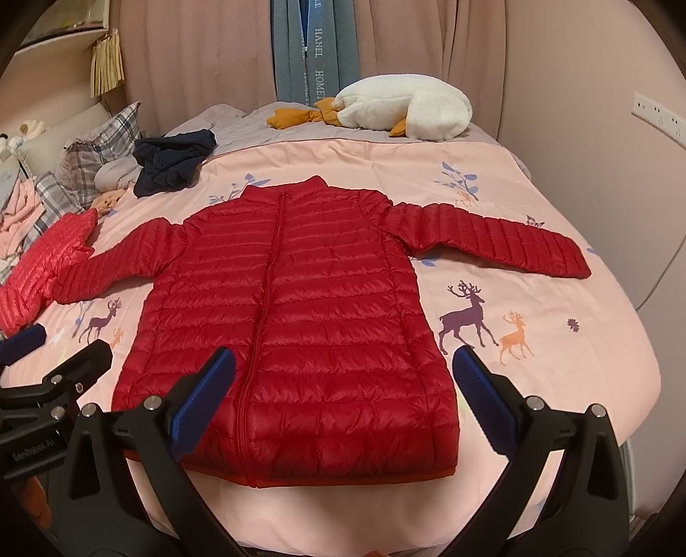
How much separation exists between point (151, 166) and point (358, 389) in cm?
91.4

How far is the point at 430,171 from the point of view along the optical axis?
0.68 metres

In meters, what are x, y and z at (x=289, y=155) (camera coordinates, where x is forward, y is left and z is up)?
(0.708, 0.160, 0.342)

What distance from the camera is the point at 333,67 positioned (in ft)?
3.53

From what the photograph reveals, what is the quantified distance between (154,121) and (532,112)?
7.165 feet

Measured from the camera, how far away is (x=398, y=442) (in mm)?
190

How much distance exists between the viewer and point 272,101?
3.935 ft

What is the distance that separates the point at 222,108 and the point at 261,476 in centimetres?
162.5

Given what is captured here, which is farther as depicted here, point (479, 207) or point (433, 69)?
point (433, 69)

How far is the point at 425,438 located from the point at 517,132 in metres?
1.57

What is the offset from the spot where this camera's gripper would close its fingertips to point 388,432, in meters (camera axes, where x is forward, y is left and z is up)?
(0.068, -0.038, -0.104)

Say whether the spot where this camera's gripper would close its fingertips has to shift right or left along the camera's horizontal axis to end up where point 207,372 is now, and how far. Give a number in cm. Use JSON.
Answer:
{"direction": "left", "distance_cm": 5.2}

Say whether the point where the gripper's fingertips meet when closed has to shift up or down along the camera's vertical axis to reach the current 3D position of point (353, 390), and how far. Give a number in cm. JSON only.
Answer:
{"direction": "down", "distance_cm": 7.5}

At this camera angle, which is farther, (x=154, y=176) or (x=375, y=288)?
(x=154, y=176)

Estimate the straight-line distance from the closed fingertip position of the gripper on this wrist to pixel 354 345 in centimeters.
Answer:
15.1

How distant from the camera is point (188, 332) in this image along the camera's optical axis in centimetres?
28.4

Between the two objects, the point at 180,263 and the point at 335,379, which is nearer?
the point at 335,379

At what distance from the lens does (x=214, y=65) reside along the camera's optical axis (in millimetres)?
1002

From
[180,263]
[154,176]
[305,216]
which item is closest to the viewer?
[180,263]

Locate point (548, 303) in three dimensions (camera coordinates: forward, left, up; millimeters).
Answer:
(322, -321, -49)

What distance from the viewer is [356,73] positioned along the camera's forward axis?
1.10m

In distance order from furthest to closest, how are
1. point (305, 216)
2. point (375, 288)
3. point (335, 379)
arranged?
point (305, 216)
point (375, 288)
point (335, 379)

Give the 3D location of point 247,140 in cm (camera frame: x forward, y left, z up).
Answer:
(79.2, 33.5, 46.0)

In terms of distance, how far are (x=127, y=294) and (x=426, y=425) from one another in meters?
0.52

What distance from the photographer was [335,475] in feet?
0.57

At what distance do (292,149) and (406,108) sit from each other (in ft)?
1.28

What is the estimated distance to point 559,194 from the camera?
86.0 cm
